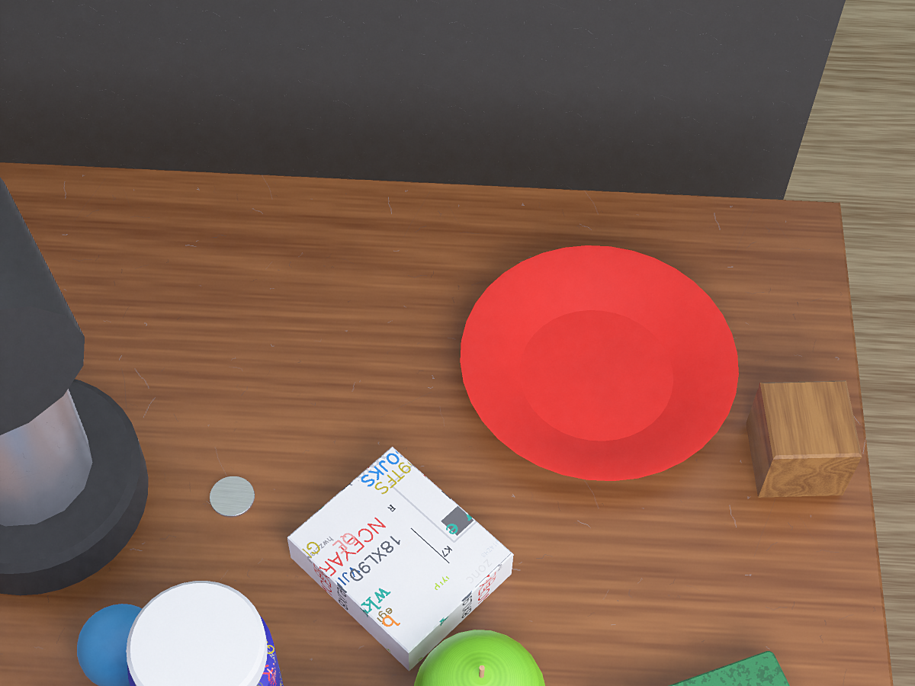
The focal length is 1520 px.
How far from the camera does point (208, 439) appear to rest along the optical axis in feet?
2.796

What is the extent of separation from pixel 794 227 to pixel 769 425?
7.05 inches

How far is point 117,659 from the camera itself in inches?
29.19

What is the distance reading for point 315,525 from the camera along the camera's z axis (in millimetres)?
795

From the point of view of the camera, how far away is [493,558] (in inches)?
30.96

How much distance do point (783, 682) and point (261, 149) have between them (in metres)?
0.609

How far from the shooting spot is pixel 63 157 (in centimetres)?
118.8

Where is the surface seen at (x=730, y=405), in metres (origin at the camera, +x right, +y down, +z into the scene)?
(0.151, 0.034, 0.844)

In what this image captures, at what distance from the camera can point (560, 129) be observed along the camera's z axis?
1.131 meters

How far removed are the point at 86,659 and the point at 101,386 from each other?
18.1 centimetres

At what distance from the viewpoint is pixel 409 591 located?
2.545 ft

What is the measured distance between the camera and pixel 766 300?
909 mm

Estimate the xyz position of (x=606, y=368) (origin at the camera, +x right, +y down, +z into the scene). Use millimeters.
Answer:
(86, 15, 876)

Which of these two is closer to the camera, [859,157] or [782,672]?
[782,672]

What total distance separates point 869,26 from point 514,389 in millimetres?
1249

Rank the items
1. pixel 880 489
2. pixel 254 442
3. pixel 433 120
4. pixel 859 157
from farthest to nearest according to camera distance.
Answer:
pixel 859 157 > pixel 880 489 > pixel 433 120 > pixel 254 442

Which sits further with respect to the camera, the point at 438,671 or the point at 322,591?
the point at 322,591
